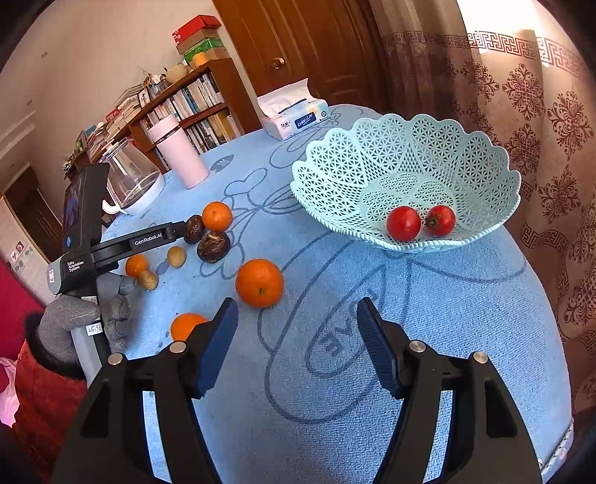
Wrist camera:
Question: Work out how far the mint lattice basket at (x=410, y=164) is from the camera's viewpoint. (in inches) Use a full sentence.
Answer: The camera sees the mint lattice basket at (x=410, y=164) at a depth of 9.5 inches.

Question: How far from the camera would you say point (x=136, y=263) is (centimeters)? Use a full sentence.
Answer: The distance between the lens and point (x=136, y=263) is 26.8 centimeters.

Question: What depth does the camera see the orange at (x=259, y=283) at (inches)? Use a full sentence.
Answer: Measured from the camera, the orange at (x=259, y=283) is 6.6 inches away.

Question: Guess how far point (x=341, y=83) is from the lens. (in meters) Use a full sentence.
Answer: From the viewpoint of this photo, point (x=341, y=83) is 1.015 meters away.

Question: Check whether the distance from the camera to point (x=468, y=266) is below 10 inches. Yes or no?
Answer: Yes

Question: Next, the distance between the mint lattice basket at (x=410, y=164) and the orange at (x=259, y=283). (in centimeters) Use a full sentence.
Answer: As the crow flies, the mint lattice basket at (x=410, y=164) to the orange at (x=259, y=283) is 22.2 centimeters.

